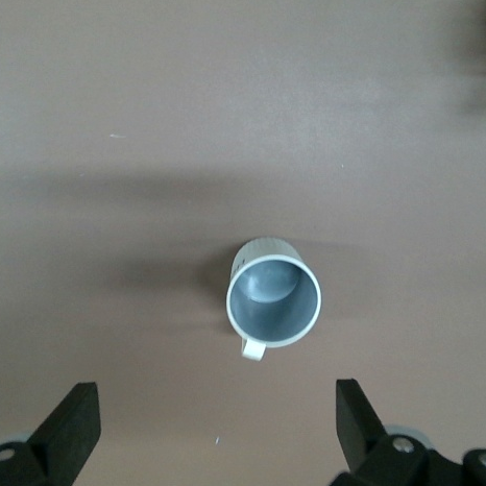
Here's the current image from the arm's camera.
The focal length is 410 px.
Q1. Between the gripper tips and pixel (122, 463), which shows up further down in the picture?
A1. pixel (122, 463)

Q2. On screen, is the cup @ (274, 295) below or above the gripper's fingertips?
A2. above

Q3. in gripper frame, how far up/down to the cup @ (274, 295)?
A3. down: 3.4 centimetres

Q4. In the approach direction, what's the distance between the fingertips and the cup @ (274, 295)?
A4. 27.6 centimetres

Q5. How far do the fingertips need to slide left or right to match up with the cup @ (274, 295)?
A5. right: 4.5 centimetres

